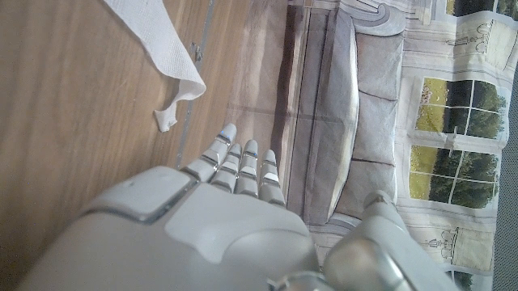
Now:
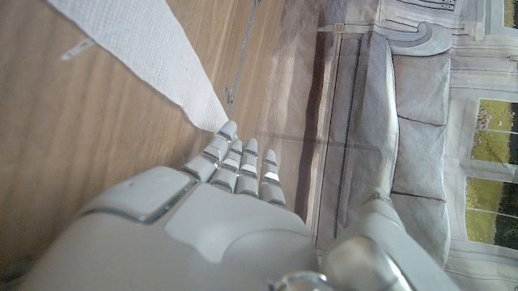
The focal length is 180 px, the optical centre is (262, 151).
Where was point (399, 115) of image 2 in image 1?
[360, 90]
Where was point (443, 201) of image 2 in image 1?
[393, 166]
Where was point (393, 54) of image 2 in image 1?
[356, 32]
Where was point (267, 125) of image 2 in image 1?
[239, 98]
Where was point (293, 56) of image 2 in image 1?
[264, 28]
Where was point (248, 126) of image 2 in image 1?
[220, 99]
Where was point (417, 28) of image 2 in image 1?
[377, 9]
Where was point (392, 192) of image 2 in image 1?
[353, 159]
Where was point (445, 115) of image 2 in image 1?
[397, 92]
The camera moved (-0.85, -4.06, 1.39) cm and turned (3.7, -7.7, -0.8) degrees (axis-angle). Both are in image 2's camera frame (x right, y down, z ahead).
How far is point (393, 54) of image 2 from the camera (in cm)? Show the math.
Match in image 1: (356, 32)
Lens distortion: small, but non-square pixels can throw off triangulation
Depth ~ 50.0 cm
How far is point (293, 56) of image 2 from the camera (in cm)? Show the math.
Match in image 1: (264, 28)
Lens distortion: small, but non-square pixels can throw off triangulation
Depth ~ 54.8 cm
